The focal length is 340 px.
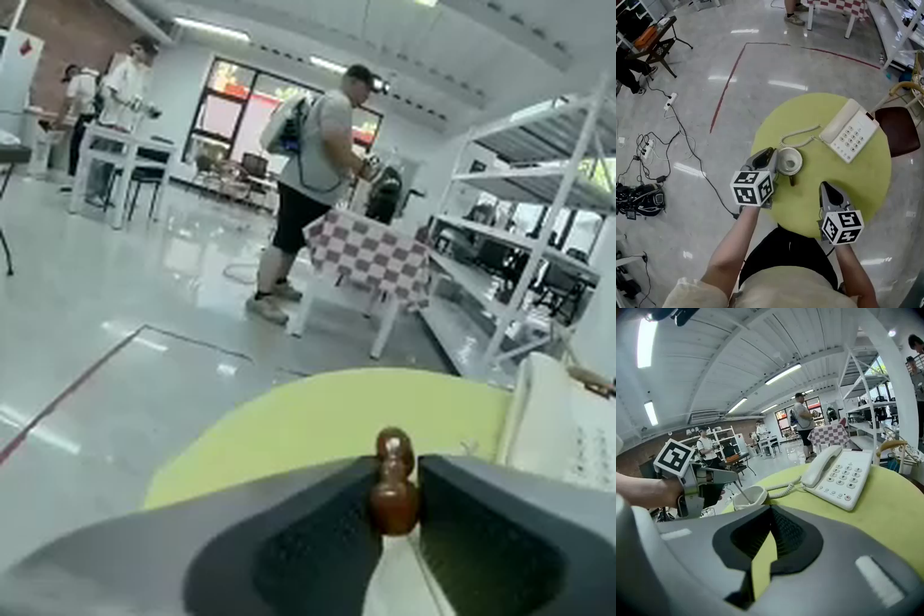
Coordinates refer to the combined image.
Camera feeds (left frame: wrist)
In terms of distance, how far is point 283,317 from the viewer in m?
2.057

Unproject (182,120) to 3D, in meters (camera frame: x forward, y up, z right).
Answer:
(4.451, 2.595, -1.888)

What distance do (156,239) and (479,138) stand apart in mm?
2825

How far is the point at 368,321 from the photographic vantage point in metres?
2.519

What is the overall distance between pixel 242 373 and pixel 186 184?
4.059 metres

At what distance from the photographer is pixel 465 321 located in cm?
276.6

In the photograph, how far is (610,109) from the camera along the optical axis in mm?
1051

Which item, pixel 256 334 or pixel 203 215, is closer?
pixel 256 334

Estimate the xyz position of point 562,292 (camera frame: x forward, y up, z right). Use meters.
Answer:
(3.544, 0.156, 3.204)

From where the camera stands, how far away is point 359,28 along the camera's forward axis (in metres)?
3.074

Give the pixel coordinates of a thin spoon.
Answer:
[393, 499]

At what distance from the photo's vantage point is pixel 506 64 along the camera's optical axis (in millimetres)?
2466

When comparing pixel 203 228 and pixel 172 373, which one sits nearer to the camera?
pixel 172 373

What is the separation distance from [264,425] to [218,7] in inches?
193.34

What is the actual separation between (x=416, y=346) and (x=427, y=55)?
3242 mm

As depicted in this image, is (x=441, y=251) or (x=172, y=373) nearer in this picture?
(x=172, y=373)

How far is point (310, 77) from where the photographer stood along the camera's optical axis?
156.82 inches

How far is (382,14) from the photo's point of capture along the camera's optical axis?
2624mm
